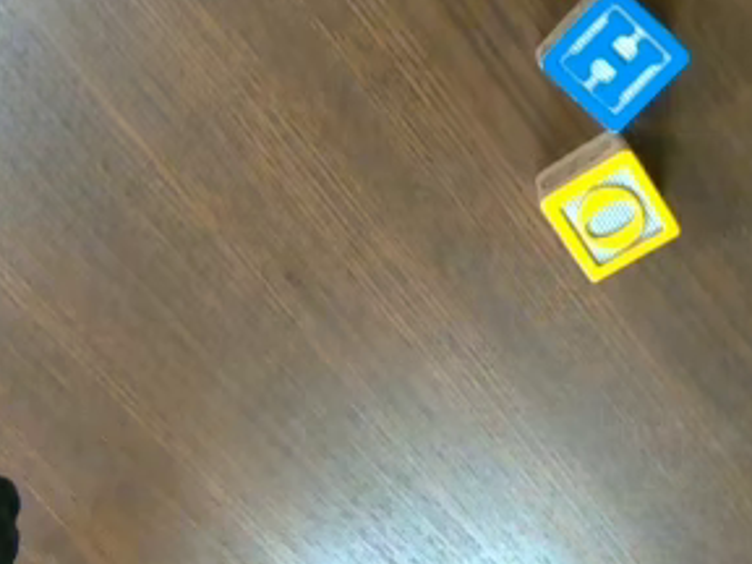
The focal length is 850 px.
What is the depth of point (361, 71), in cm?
27.1
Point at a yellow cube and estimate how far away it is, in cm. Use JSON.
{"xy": [601, 202], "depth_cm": 24.5}
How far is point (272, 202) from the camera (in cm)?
28.6
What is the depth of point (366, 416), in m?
0.30
